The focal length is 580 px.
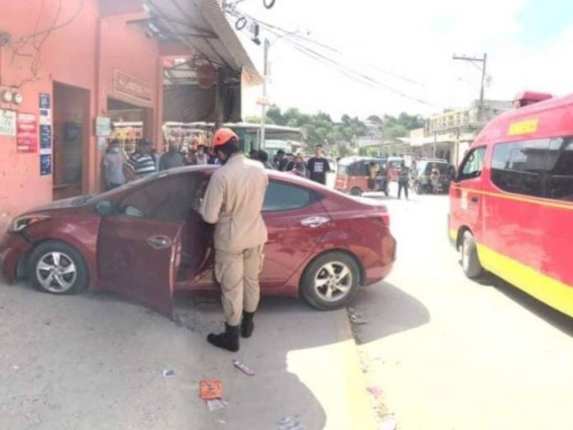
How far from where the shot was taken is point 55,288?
222 inches

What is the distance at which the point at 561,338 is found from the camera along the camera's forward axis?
559 cm

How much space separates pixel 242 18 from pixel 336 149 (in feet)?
214

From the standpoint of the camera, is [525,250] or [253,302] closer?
[253,302]

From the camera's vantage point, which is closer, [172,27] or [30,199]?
[30,199]

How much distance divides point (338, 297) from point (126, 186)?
2.45 meters

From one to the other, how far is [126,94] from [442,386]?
9.94 meters

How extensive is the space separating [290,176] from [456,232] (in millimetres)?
3756

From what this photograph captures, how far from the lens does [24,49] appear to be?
25.4ft

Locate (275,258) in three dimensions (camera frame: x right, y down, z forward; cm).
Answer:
(-11, 44, 584)

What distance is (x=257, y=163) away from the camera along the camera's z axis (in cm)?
488

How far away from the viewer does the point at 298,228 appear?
591cm

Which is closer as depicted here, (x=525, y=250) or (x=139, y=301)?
(x=139, y=301)

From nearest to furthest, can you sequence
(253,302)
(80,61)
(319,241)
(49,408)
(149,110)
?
(49,408) < (253,302) < (319,241) < (80,61) < (149,110)

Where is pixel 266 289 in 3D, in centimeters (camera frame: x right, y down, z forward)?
(-21, 77, 595)

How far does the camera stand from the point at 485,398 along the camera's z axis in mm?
4158

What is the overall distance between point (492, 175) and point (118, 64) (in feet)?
25.7

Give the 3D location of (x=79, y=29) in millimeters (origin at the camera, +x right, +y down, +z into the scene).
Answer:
(-3443, -3090, 9645)

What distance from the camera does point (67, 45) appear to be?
918cm

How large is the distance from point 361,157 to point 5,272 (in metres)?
21.3

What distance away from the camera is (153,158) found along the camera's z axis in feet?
39.6

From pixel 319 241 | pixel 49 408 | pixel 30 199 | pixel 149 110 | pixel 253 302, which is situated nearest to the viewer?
pixel 49 408

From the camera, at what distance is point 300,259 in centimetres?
592
